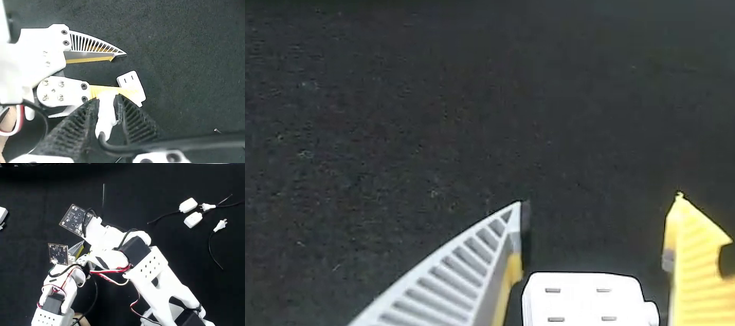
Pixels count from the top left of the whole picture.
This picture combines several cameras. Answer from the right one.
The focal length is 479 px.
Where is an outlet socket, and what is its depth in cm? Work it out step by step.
Position in the image: (589, 316)
Opposite edges: (522, 317), (658, 317)
Size in the image = 658 − 522 = 136 px
Real size ≈ 5.6 cm
Distance from the camera = focal length × real size ÷ size in the image = 479 × 5.6 ÷ 136 = 19.7 cm
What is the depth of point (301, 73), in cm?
26.7
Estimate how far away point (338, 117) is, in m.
0.252
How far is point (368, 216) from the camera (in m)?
0.217
